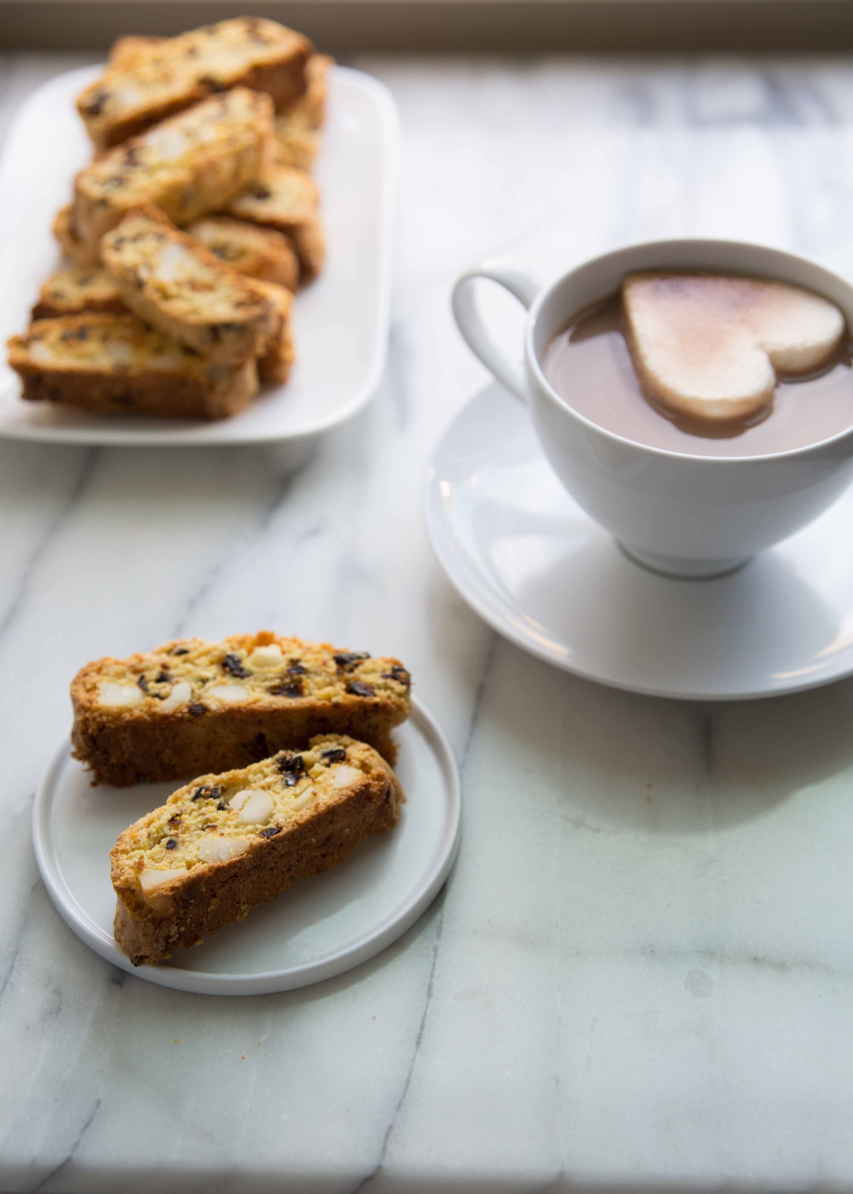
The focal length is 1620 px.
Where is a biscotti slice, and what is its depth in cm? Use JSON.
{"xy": [228, 704], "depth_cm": 48.1}
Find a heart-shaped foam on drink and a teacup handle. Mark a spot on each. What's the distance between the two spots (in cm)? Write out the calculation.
Heart-shaped foam on drink: pixel (723, 339), depth ≈ 50.7 cm
Teacup handle: pixel (479, 327), depth ≈ 55.1 cm
Offset in the image plane ≈ 7.6 cm
Depth offset = 55.1 − 50.7 = 4.4 cm
Straight-line distance = √(offset in the image plane² + depth offset²) = √(7.6² + 4.4²) = 8.8 cm
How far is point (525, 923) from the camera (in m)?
0.467
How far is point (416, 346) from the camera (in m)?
0.665
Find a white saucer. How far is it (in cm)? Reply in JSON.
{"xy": [280, 925], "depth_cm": 45.6}
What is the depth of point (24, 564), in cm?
57.4
